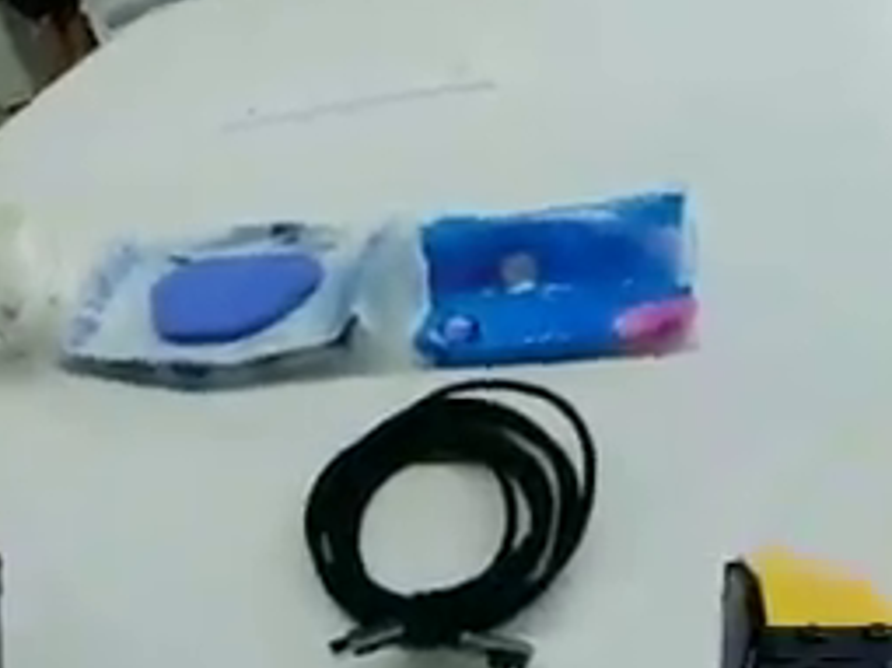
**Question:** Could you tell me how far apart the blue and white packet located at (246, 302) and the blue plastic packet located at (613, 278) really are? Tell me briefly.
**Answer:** Looks like 198 mm.

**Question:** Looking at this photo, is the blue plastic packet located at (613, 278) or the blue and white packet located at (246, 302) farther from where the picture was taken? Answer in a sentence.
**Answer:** My answer is the blue and white packet.

